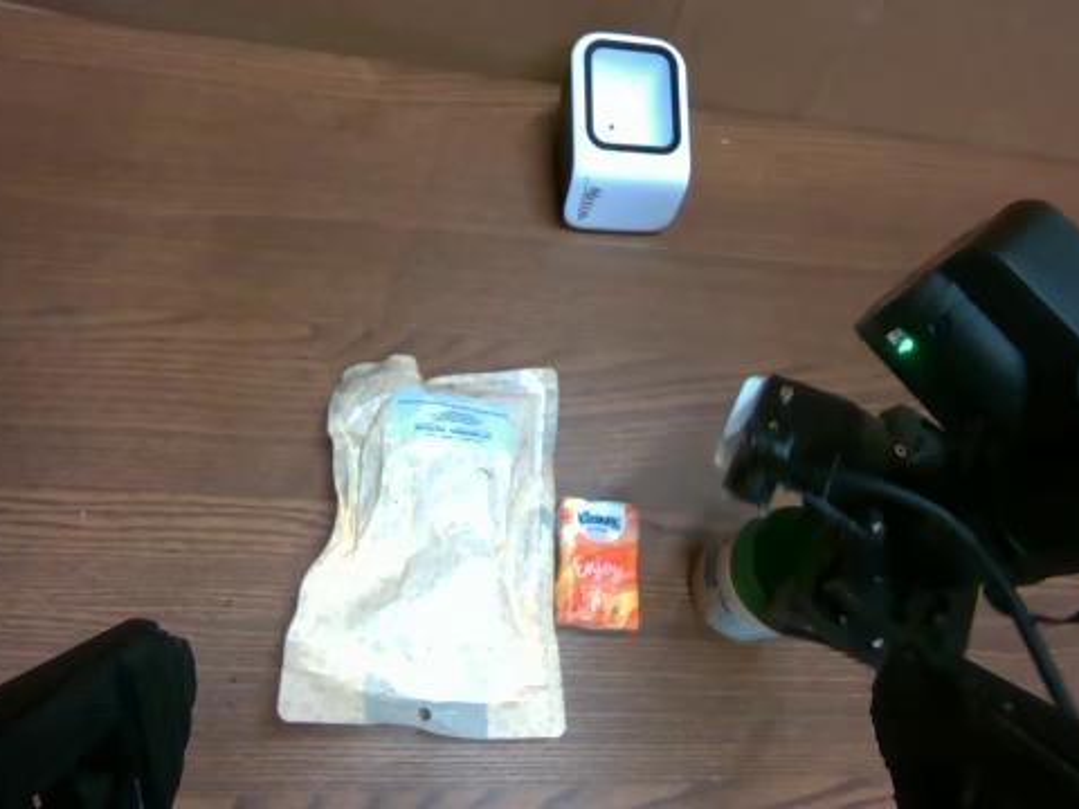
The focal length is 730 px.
Q: Is the breadth of the packet located at [596, 594] smaller than 9 centimetres? Yes or no?
A: yes
Q: What is the true 3D distance from the white barcode scanner located at [626, 91] to the packet located at [596, 594]? Round it. Tell me briefly.
A: Approximately 35 centimetres.
Q: I need the length of the packet located at [596, 594]. Round it. Tell me briefly.
A: Estimated 7 centimetres.
Q: Which of the white barcode scanner located at [626, 91] or the packet located at [596, 594] is the shorter distance from the camera? Tell me briefly.
A: The closer one is the packet.
